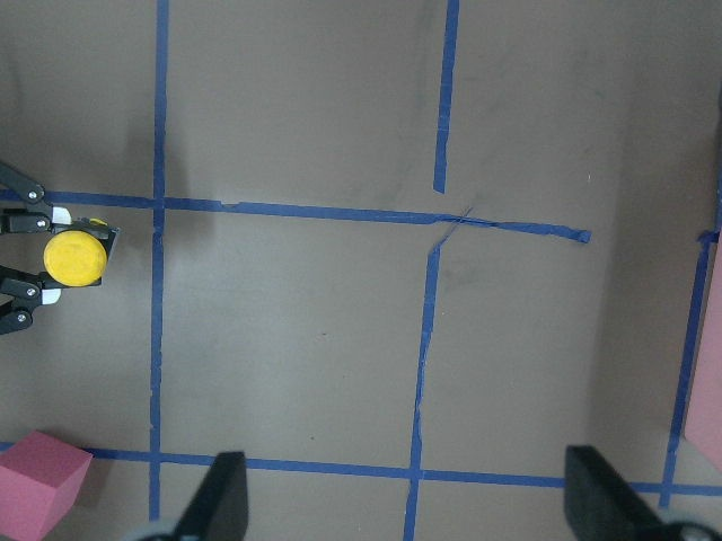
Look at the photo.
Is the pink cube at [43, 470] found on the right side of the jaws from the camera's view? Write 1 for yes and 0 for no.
0
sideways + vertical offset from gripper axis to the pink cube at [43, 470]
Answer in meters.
left by 0.287 m and down by 0.141 m
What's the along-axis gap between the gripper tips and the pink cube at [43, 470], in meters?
~0.268 m
